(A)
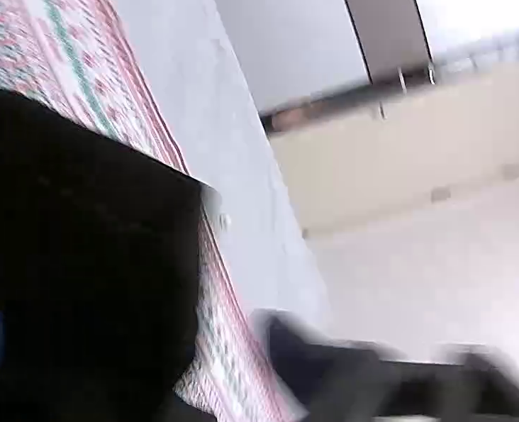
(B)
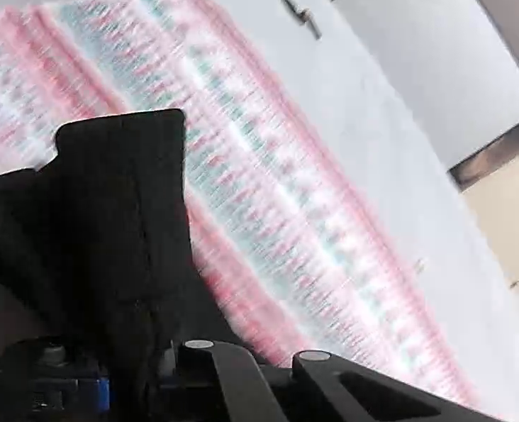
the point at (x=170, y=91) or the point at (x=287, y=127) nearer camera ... point at (x=170, y=91)
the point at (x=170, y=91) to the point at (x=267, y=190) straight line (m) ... 0.13
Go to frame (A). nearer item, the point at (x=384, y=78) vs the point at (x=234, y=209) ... point at (x=234, y=209)
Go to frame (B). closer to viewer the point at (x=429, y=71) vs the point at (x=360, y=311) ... point at (x=360, y=311)
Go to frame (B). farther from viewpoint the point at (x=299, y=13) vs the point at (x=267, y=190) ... point at (x=299, y=13)
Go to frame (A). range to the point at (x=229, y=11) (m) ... 2.09
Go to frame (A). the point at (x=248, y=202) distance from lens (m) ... 1.07
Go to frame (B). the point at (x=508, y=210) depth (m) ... 2.59
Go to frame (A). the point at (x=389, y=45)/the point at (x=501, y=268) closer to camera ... point at (x=389, y=45)
